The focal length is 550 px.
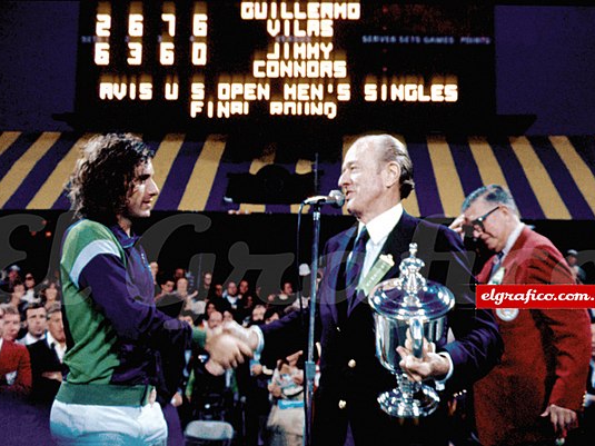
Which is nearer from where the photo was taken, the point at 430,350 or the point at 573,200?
the point at 430,350

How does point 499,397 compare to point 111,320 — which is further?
point 499,397

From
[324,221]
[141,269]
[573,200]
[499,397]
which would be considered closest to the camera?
[141,269]

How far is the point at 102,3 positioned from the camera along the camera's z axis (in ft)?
20.3

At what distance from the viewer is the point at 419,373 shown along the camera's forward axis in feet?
6.03

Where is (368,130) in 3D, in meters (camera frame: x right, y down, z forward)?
(0.81, -1.05, 6.25)

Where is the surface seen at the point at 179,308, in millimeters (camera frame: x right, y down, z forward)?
(-1544, 1121, 7224)

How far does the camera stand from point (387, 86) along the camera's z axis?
19.9ft

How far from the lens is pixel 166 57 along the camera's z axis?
19.8 ft

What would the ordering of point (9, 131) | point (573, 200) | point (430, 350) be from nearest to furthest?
point (430, 350)
point (573, 200)
point (9, 131)

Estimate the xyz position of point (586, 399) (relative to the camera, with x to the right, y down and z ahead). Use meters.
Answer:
(2.68, 1.64, 5.11)

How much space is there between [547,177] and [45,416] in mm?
5562

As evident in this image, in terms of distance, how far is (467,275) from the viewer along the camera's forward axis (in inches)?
90.6

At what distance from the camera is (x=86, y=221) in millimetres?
2179

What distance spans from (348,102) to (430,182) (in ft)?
4.15

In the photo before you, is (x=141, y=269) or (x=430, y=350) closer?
(x=430, y=350)

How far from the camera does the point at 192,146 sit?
21.6 ft

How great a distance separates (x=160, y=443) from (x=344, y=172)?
1.48 m

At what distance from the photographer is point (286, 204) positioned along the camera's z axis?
19.7 feet

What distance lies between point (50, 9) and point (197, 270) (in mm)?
5221

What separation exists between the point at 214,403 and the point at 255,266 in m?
6.06

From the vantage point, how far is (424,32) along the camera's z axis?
6245 mm

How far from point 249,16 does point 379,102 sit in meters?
1.74
